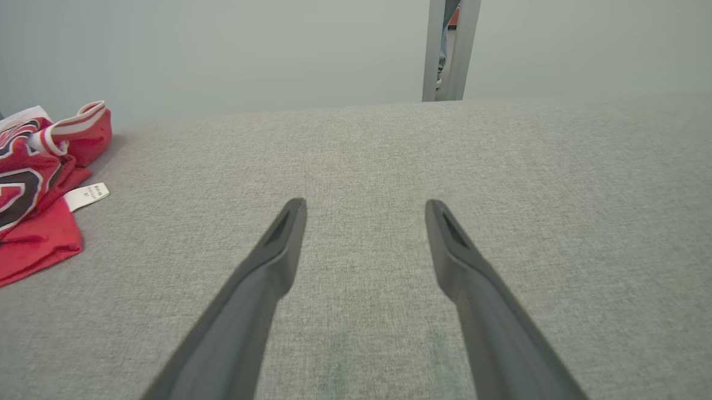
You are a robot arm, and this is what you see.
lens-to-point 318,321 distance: 16 cm
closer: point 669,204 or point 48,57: Point 669,204
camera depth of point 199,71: 60 cm
